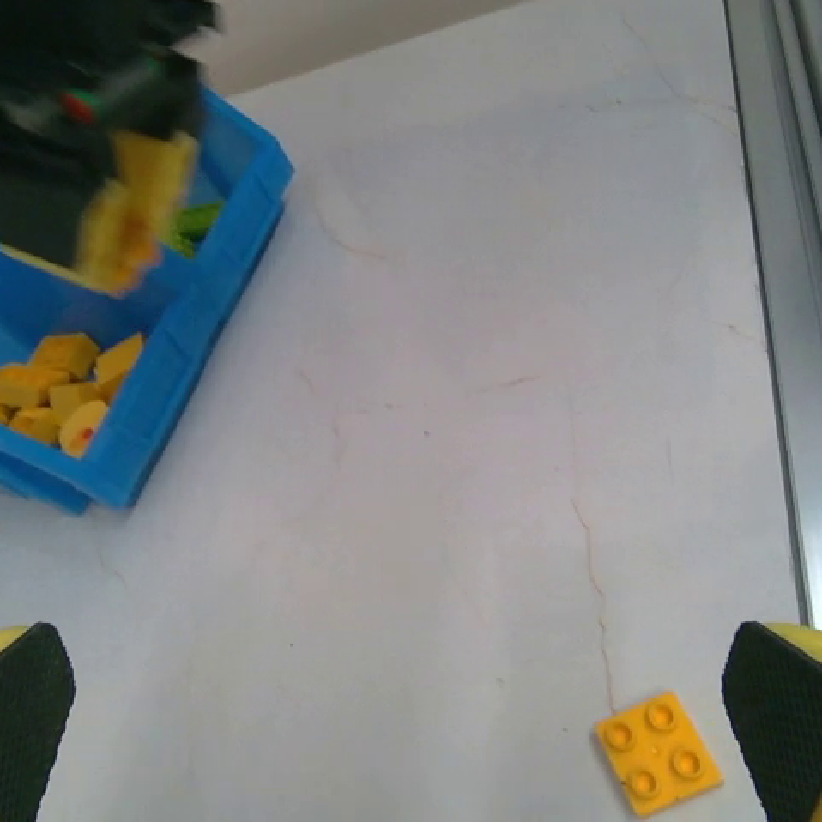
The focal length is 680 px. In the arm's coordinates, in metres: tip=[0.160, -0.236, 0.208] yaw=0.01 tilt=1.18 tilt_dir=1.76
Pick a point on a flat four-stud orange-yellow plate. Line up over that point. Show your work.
Flat four-stud orange-yellow plate: pixel (658, 750)
Where the gripper would land: below the picture
Error right in the picture ≈ 0.019 m
Error up in the picture ≈ 0.024 m
Picture right, in the arm's axes = (cos(yaw), sin(yaw)) = (cos(0.01), sin(0.01)) = (1.000, 0.010)
Picture up, in the arm's axes = (-sin(yaw), cos(yaw)) = (-0.010, 1.000)
Move = error right × picture right + error up × picture up = 0.019 × (1.000, 0.010) + 0.024 × (-0.010, 1.000) = (0.019, 0.024) m
Target = tip + move = (0.160, -0.236) + (0.019, 0.024) = (0.179, -0.212) m
Distance to move = √(0.019² + 0.024²) = 0.031 m
Lined up before moving (within 0.02 m)? 0.031 ≥ 0.02, so no
